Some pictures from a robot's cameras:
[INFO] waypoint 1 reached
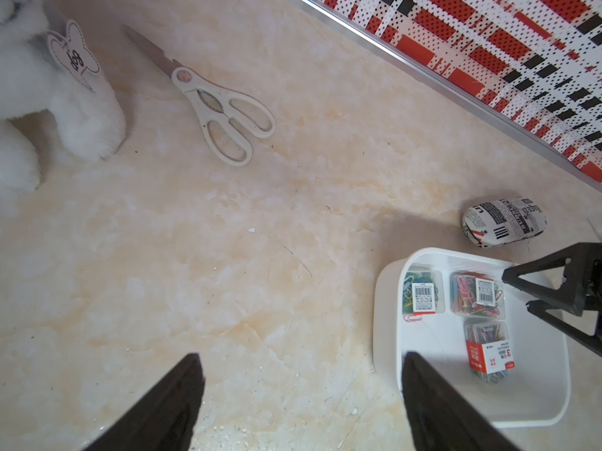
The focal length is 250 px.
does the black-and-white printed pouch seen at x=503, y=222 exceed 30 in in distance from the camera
No.
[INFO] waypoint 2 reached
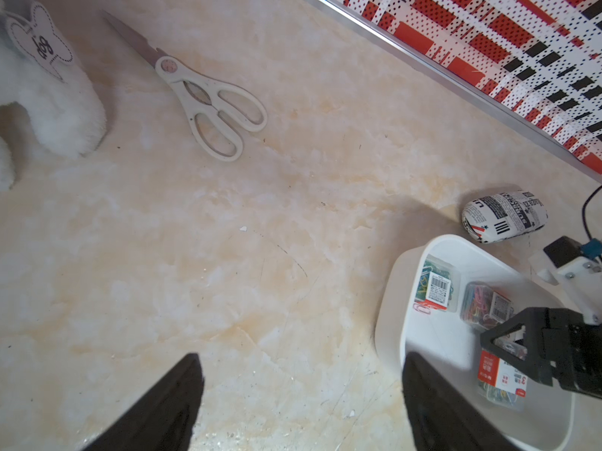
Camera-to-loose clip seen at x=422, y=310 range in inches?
12.7
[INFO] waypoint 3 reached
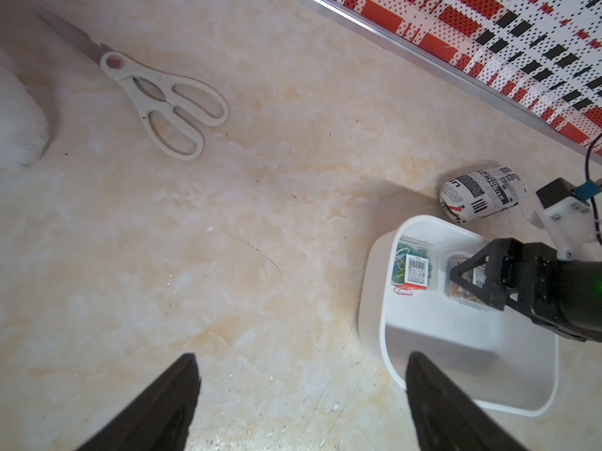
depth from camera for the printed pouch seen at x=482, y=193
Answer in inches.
13.6
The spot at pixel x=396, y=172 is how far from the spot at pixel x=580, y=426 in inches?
17.6
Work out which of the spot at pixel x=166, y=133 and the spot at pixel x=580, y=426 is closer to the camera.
spot at pixel x=166, y=133
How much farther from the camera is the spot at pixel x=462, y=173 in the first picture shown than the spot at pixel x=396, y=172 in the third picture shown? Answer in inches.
2.1
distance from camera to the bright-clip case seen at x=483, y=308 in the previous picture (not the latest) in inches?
13.1
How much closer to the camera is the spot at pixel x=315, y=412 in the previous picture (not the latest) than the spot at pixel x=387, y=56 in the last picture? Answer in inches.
4.5
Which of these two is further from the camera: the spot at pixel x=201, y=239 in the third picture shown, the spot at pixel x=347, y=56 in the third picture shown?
spot at pixel x=347, y=56 in the third picture shown
